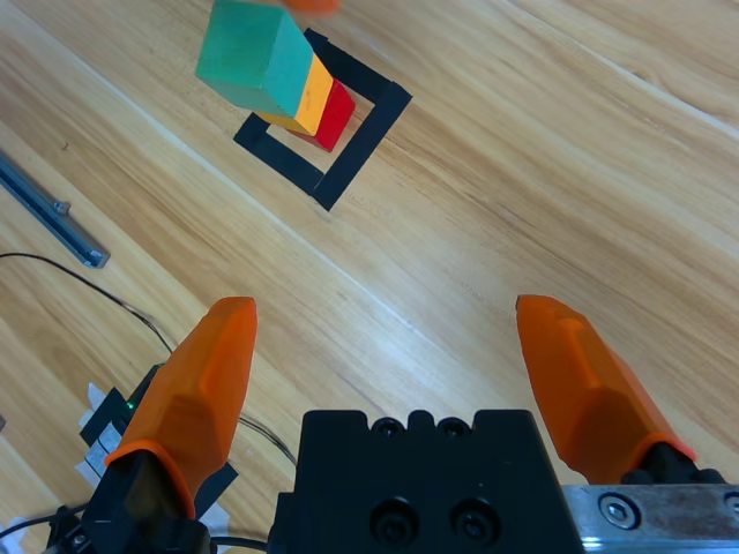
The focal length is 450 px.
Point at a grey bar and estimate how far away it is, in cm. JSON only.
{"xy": [52, 214], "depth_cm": 38.2}
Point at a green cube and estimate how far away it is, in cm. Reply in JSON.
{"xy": [253, 54], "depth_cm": 22.0}
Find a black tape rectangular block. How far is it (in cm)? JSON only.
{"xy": [364, 128], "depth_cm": 33.1}
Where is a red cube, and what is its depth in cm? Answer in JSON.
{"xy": [336, 114], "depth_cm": 30.9}
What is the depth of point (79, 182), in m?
0.394
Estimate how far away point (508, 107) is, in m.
0.306
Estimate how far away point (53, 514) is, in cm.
39.3
